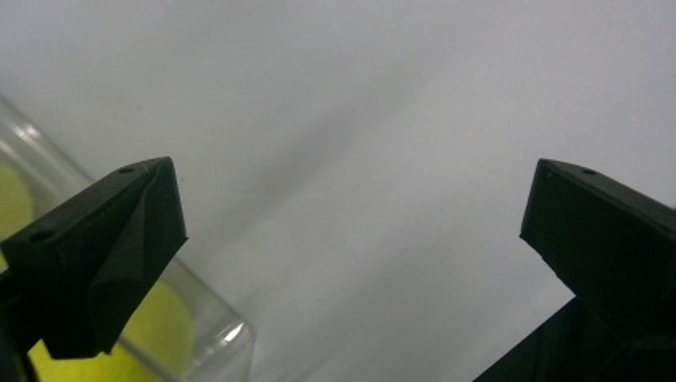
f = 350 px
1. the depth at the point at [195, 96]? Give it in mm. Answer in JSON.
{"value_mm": 176}
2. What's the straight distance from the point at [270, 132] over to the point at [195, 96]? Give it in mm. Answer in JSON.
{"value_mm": 42}
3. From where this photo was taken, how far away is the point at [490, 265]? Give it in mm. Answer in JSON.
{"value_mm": 214}
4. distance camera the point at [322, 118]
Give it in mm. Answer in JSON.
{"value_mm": 186}
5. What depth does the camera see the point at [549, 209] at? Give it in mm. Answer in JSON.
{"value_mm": 84}
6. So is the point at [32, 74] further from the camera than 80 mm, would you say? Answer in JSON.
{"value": true}
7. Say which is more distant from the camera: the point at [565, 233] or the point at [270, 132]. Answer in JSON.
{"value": "point at [270, 132]"}
